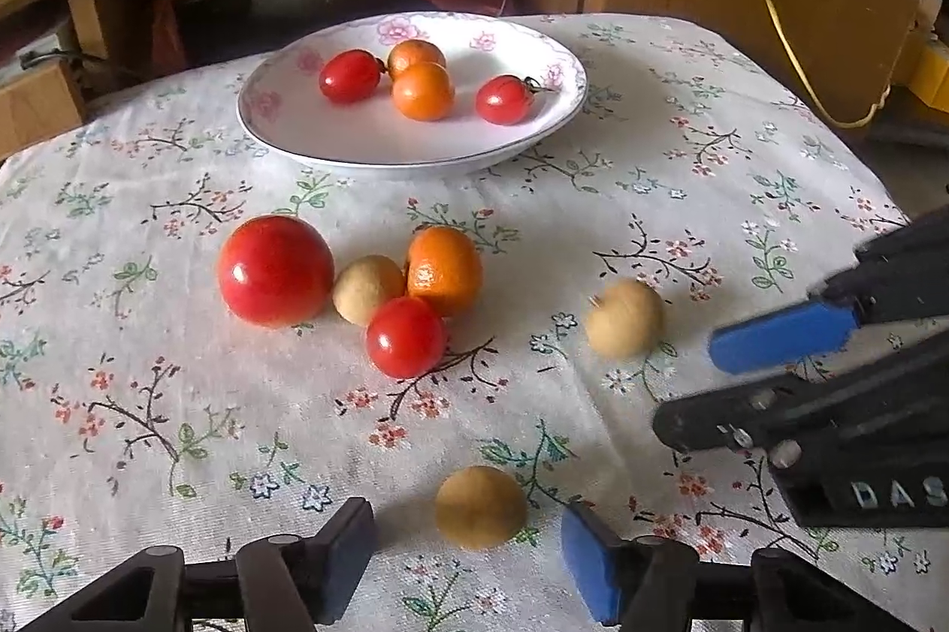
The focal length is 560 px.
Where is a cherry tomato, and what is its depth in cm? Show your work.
Position in the image: (407, 338)
Opposite edges: (372, 362), (437, 314)
Span in the image = sqrt((437 - 372)^2 + (362 - 314)^2) = 81 px
Physical span: about 2.6 cm
Depth = focal length * physical span / span in the image = 560 * 2.6 / 81 = 18.0 cm
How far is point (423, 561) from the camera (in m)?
0.160
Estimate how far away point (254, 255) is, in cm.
17.7
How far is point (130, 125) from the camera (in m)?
0.296
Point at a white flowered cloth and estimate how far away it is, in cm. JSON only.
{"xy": [78, 409], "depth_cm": 17.8}
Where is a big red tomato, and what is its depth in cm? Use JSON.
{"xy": [274, 263], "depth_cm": 17.9}
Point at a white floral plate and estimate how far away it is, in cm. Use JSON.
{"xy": [366, 138], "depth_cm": 26.3}
